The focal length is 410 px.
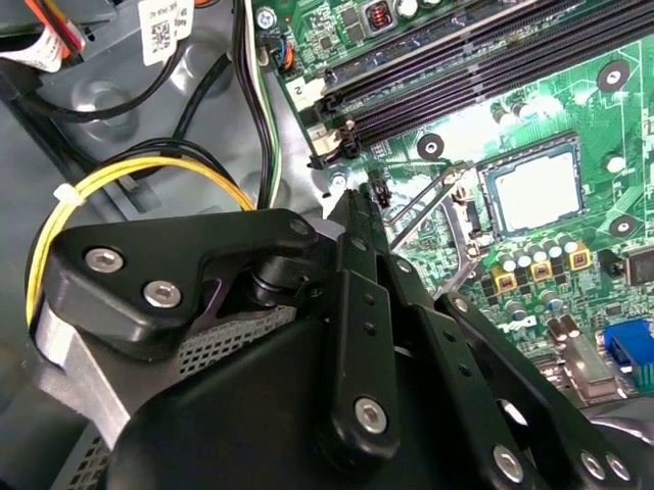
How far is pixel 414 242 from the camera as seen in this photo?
207 mm

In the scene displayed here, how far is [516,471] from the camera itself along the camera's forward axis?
65 mm

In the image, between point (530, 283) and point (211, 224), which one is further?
point (530, 283)

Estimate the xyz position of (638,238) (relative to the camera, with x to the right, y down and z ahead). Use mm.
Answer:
(157, -2, 201)

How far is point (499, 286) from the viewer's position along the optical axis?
0.209 metres

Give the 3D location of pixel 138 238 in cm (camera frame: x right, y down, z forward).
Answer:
(-3.8, -0.1, 8.1)

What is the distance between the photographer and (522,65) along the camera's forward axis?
0.157m

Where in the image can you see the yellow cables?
[151, 162]

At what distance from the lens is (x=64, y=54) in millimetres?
118

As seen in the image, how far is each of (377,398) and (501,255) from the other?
0.164m

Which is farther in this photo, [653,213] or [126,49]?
[653,213]

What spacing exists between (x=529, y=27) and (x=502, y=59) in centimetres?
1.5

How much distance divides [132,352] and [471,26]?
14.6 centimetres

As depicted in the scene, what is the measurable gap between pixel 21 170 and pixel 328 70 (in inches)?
5.26

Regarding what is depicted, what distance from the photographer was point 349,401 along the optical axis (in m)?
0.064

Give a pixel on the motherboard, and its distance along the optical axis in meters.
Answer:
[604, 113], 0.169 meters

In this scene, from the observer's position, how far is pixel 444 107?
0.546 ft

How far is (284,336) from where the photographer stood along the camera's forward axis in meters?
0.081

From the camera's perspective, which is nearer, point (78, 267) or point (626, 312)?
point (78, 267)
